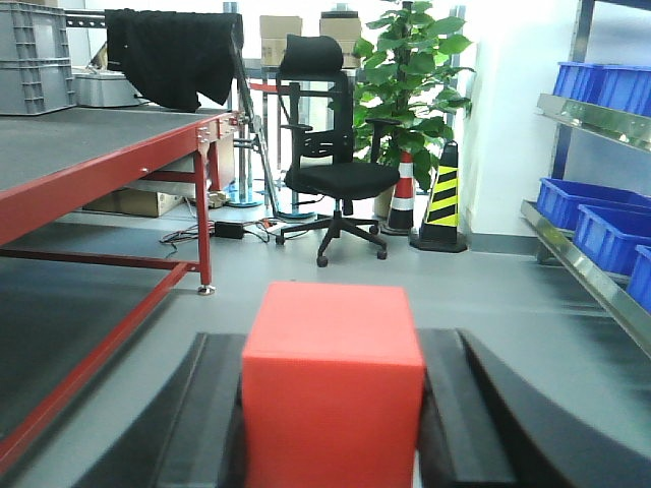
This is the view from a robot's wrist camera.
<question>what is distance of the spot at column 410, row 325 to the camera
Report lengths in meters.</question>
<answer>0.10 m</answer>
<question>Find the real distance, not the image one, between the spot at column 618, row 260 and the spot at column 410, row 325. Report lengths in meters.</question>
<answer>1.84 m</answer>
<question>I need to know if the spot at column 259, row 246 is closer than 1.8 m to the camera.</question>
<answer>no</answer>
